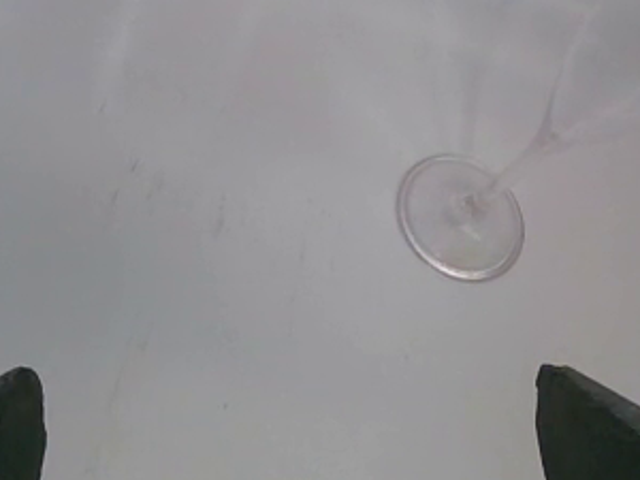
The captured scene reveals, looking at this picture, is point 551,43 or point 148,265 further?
point 551,43

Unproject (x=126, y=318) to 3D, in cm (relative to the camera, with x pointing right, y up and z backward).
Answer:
(-8.3, -3.4, -35.2)

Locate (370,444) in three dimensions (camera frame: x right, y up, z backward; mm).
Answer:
(22, -90, -363)

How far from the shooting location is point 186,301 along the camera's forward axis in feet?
1.193

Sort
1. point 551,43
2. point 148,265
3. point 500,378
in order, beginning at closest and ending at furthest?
1. point 148,265
2. point 500,378
3. point 551,43

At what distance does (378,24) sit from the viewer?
0.460 meters

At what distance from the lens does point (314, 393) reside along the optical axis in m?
0.365

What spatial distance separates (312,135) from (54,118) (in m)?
0.124

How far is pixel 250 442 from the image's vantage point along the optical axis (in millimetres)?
347

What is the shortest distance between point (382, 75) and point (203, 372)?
19.1 centimetres

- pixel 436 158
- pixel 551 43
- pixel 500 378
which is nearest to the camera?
pixel 500 378

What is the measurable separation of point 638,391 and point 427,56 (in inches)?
8.20

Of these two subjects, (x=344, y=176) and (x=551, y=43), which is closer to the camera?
(x=344, y=176)

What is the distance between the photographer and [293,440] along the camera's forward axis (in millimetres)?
353

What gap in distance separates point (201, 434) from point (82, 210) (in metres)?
0.112

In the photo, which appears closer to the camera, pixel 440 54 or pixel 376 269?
pixel 376 269

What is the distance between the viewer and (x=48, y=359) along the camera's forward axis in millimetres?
335

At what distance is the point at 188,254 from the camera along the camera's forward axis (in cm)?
37.3

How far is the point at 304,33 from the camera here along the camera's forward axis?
44.2 centimetres

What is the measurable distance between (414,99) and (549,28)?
4.40 inches

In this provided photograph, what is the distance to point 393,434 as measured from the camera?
368 mm

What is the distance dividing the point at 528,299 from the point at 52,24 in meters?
0.268

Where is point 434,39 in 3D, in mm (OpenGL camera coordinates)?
(63, 110, -468)
